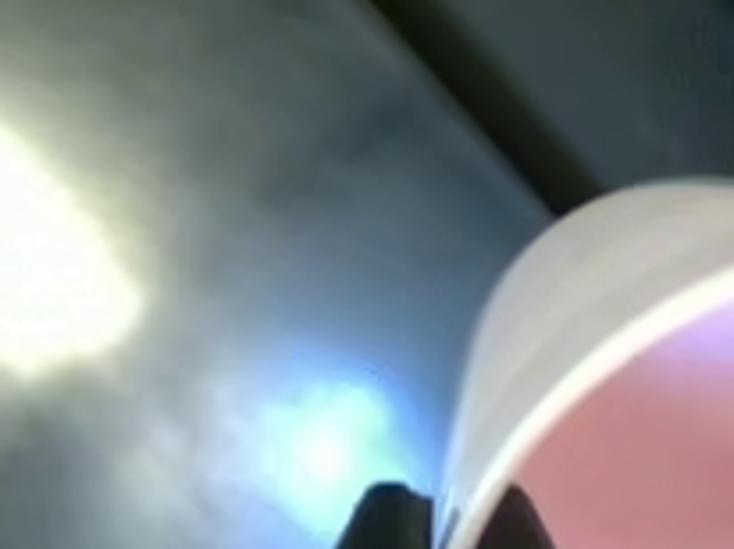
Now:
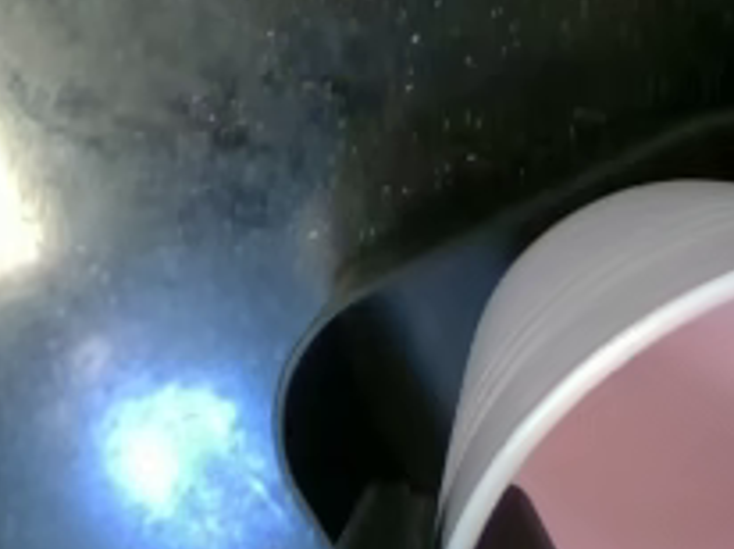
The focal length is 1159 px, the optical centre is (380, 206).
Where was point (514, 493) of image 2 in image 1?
on the gripper
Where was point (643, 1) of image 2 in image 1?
out of view
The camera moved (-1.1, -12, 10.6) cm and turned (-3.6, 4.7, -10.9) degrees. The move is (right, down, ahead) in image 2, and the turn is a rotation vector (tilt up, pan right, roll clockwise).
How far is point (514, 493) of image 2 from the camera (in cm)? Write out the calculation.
Same point in image 1: it moves with the camera, so can't triangulate
Depth ~ 9.3 cm
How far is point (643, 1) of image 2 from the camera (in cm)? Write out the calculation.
Same point in image 1: out of view, so can't triangulate
Depth ~ 19.3 cm
